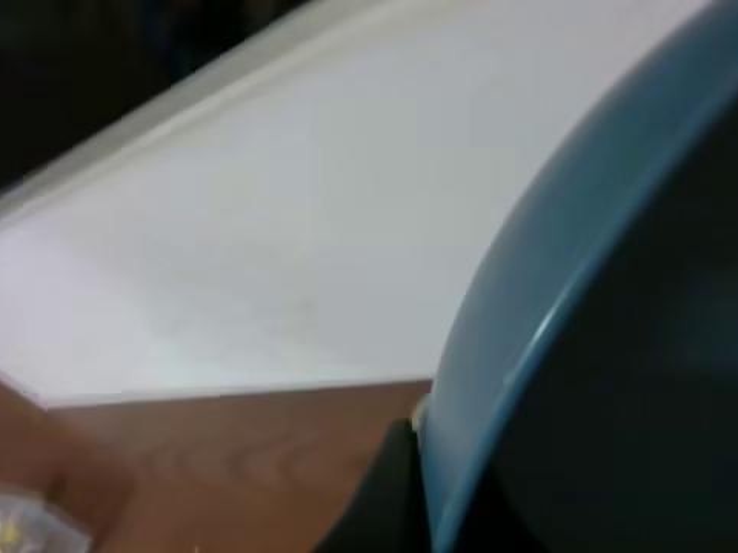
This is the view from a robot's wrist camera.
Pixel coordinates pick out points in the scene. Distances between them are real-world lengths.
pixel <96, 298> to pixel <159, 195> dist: 27.8 cm.
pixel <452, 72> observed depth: 31.1 cm.
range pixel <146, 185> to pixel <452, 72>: 32.2 cm.
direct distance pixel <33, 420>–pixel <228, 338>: 74.7 cm.
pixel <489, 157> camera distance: 34.3 cm.
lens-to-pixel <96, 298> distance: 69.6 cm.
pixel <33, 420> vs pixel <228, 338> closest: Pixel <228, 338>.
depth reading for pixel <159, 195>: 49.7 cm.
